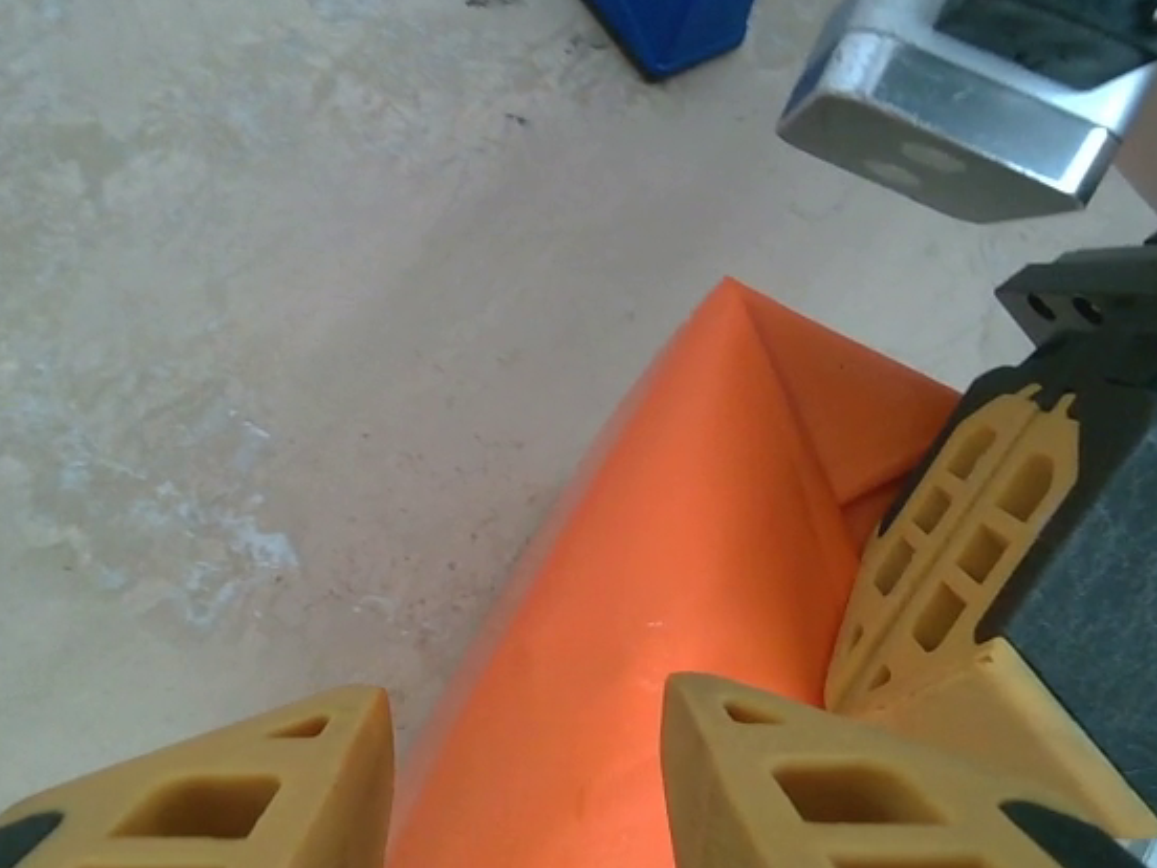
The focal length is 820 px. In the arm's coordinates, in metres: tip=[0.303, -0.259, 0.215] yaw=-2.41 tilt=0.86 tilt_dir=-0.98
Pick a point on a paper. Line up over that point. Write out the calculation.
Paper: at (690, 525)
Where the gripper would land: (469, 725)
Offset right in the picture ≈ 0.038 m
Offset up in the picture ≈ 0.035 m
Picture right, in the arm's axes = (cos(yaw), sin(yaw)) = (cos(-2.41), sin(-2.41)) = (-0.744, -0.668)
Picture up, in the arm's axes = (-sin(yaw), cos(yaw)) = (0.668, -0.744)
Move = offset right * picture right + offset up * picture up = 0.038 * (-0.744, -0.668) + 0.035 * (0.668, -0.744) = (-0.005, -0.051) m
Goal = tip + move = (0.303, -0.259) + (-0.005, -0.051) = (0.298, -0.310) m
Length of the move = sqrt((-0.005)^2 + (-0.051)^2) = 0.051 m
Lined up before the move (within 0.02 m)? 0.051 >= 0.02, so no
